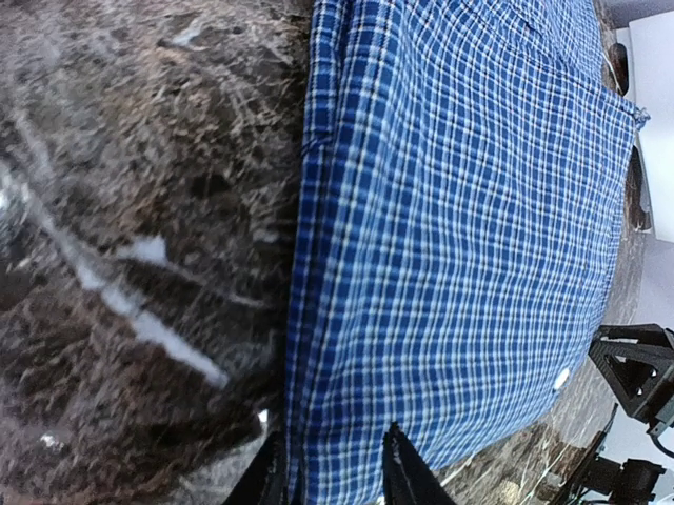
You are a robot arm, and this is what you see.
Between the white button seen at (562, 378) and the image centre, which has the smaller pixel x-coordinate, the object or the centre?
the centre
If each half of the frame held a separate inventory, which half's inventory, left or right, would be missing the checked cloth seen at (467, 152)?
left
